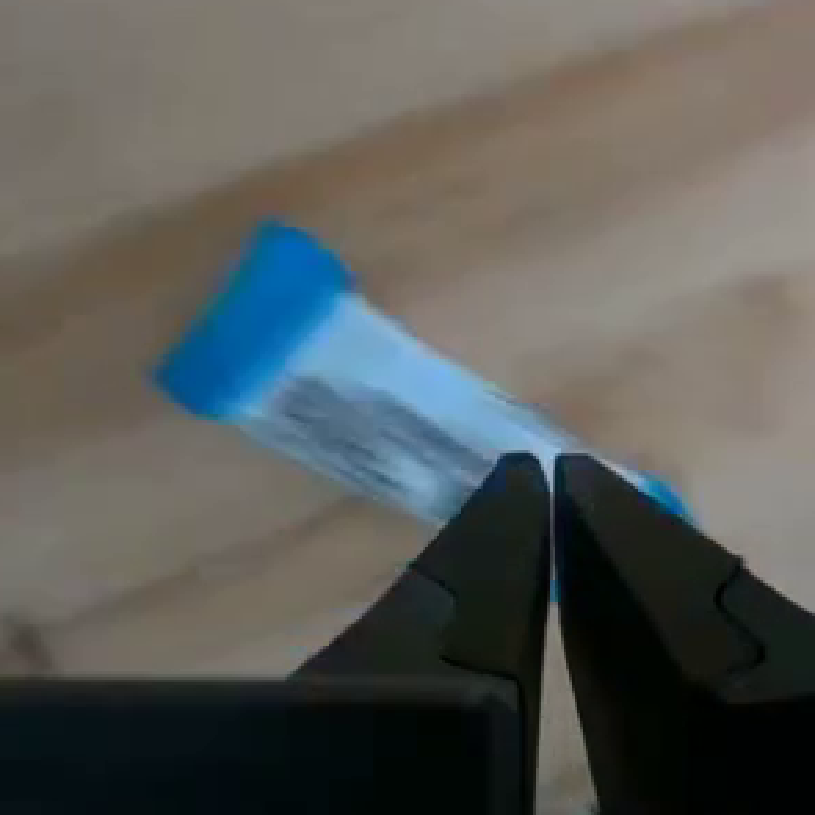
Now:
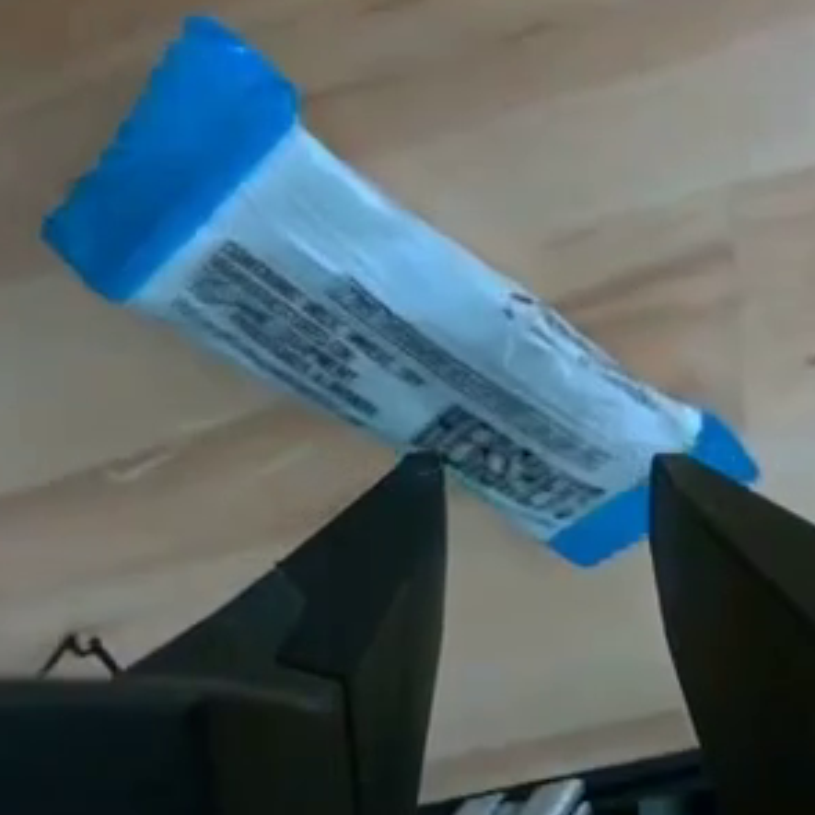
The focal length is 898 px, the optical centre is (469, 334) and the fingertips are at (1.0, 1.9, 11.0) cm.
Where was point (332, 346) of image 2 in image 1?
[374, 444]
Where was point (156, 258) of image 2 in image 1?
[245, 386]
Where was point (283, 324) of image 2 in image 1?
[339, 431]
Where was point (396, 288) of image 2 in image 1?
[416, 395]
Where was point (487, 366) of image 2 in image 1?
[480, 445]
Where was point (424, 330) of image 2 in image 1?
[437, 422]
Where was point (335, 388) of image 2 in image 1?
[378, 476]
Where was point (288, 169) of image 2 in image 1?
[339, 320]
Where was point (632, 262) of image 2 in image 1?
[591, 367]
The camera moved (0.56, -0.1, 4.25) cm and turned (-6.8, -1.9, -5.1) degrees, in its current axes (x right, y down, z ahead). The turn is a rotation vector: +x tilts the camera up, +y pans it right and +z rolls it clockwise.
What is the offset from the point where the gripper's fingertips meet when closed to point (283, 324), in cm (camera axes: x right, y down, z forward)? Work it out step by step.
In image 1: (339, 431)
Lens distortion: small
Corrected for the turn = (339, 431) rotated by (6.8, 1.9, 5.1) degrees = (367, 314)
Shift in x = 367 - 283 = 84 px
Pixels from centre = 367 - 469 = -102 px
Depth = (focal length × move right - pixels from centre × move ahead) / shift = (898 × 0.56 - (-102) × 4.25) / 84 = (502.88 - (-433.5)) / 84 = 936.38 / 84 = 11.1 cm
Right of the camera = (x - centre x) × depth / focal length = (283 - 469) × 11.1 / 898 = -2.3 cm
Down from the camera = (y - centre y) × depth / focal length = (324 - 334) × 11.1 / 898 = -0.1 cm
Offset = (right, down, depth) - fingertips = (-2.3, -0.1, 11.1) - (1.0, 1.9, 11.0) = (-3.3, -2.0, 0.1) cm
Would the fingertips close on that exact spot? no
